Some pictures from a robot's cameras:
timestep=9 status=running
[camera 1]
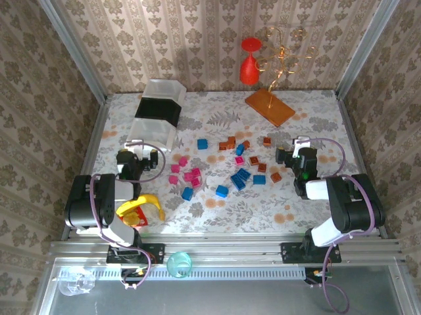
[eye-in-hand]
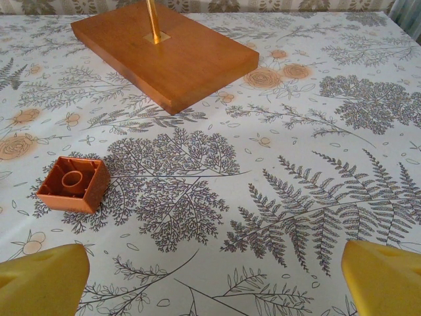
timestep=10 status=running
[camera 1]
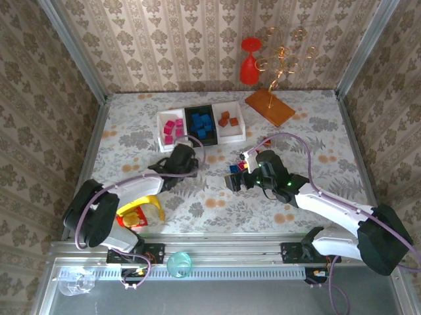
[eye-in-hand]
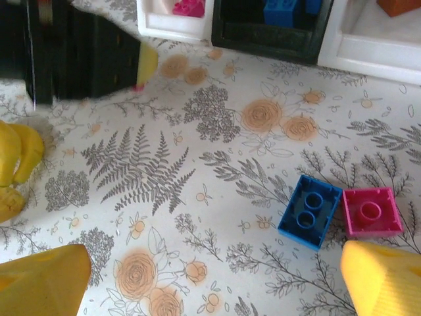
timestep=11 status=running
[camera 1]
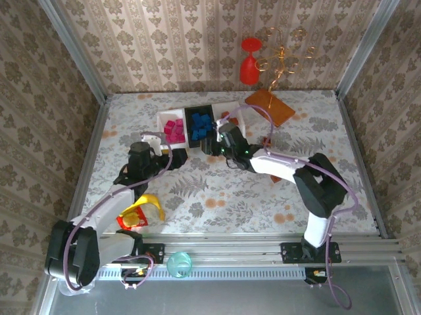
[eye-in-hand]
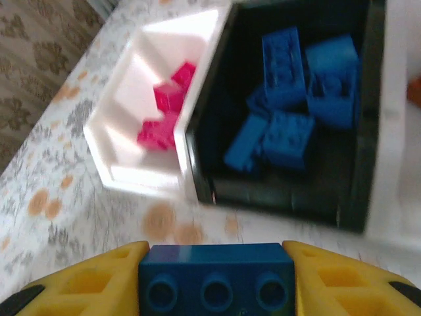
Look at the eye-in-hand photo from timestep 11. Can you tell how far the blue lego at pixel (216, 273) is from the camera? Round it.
0.07 m, roughly.

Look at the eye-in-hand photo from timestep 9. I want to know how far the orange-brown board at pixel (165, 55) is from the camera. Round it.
The depth is 0.27 m.

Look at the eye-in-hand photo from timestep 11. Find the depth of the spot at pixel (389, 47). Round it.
Somewhere near 0.15 m.

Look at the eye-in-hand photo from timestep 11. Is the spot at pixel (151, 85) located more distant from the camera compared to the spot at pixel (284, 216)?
Yep

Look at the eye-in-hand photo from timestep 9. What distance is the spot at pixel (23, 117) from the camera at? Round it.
Approximately 0.24 m.

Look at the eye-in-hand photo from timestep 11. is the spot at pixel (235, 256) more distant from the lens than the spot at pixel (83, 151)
Nope

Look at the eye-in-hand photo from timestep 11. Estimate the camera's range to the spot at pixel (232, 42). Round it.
About 0.22 m from the camera.

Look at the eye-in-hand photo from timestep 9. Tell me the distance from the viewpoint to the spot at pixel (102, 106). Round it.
The depth is 0.25 m.

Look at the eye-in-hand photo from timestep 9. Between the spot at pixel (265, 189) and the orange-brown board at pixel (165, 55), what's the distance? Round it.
0.18 m

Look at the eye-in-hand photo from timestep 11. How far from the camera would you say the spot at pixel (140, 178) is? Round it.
That's 0.24 m.

